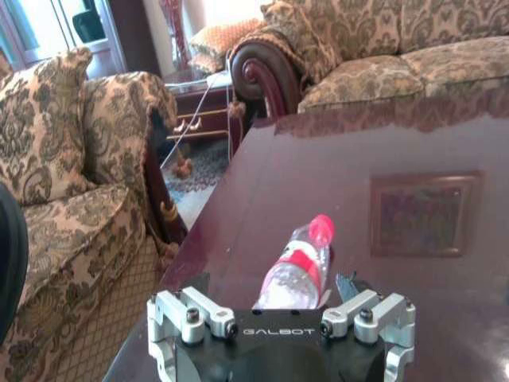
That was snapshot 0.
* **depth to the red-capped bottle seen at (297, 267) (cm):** 26
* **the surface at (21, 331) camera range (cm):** 54
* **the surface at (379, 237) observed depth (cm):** 37
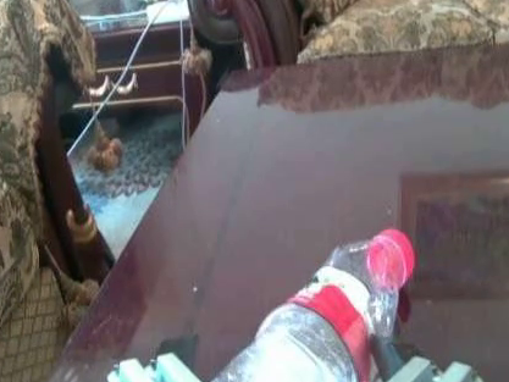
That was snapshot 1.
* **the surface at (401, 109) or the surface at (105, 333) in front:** surface at (105, 333)
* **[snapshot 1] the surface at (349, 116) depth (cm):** 58
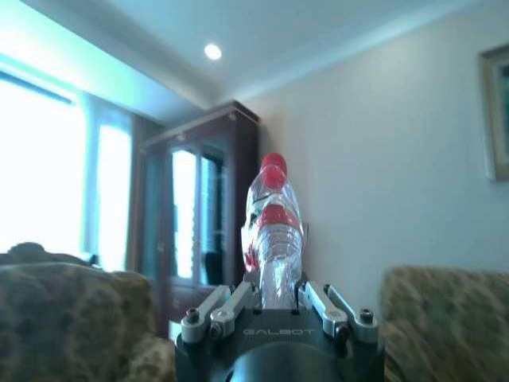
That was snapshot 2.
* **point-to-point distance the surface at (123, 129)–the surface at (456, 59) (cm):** 293
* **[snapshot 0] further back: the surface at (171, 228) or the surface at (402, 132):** surface at (171, 228)
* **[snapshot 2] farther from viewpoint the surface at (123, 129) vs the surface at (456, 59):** surface at (123, 129)
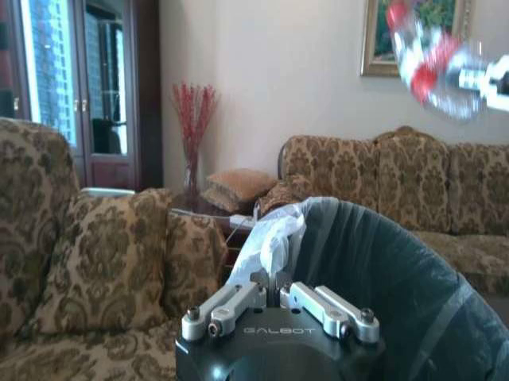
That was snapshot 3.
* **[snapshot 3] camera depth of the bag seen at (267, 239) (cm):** 24
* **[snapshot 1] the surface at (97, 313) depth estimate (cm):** 34
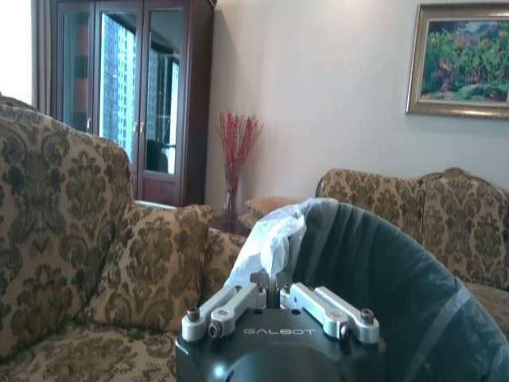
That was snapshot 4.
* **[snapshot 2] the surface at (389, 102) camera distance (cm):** 166
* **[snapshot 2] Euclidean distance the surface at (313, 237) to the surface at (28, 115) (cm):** 260
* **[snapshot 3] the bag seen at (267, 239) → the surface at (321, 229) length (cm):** 8
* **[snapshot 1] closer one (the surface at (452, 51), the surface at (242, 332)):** surface at (242, 332)
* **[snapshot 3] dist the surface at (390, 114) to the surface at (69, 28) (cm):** 271
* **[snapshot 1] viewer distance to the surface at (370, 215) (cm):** 39
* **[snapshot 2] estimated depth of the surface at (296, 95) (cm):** 207
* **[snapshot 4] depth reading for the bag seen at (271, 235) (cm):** 24
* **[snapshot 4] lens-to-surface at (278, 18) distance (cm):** 244
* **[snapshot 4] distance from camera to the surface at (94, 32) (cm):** 243
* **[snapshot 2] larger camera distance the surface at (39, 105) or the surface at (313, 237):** surface at (39, 105)
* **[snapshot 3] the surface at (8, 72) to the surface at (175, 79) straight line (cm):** 136
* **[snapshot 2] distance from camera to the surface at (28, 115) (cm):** 228
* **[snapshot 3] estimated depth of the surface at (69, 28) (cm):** 203
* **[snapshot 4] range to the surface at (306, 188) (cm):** 242
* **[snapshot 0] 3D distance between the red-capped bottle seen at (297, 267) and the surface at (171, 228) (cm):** 92
